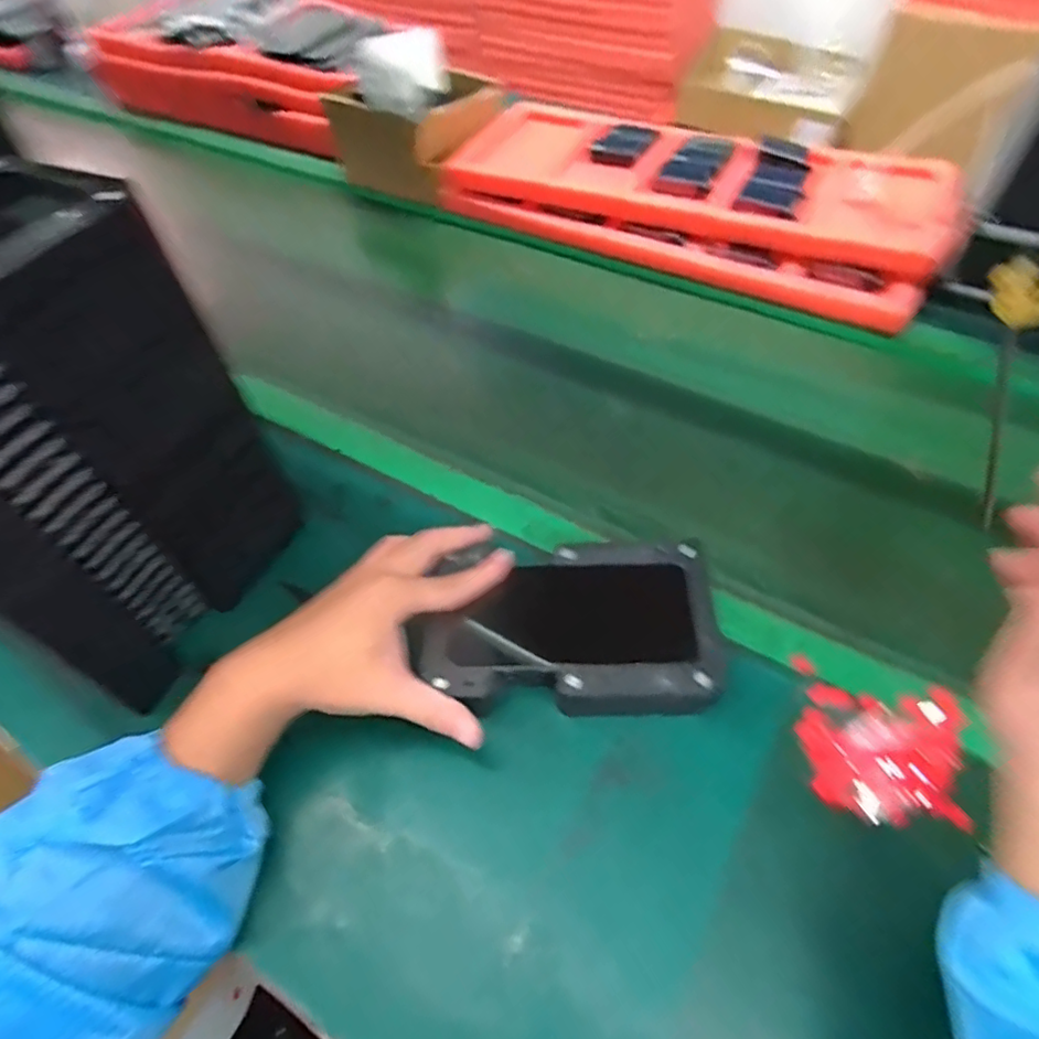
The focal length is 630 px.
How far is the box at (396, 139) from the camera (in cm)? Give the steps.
Opposite edges: (322, 105), (505, 105)
Real size: about 25.5 cm
Size in the image = 505 - 322 = 183 px
Depth = focal length * real size / size in the image = 630 * 25.5 / 183 = 87.8 cm
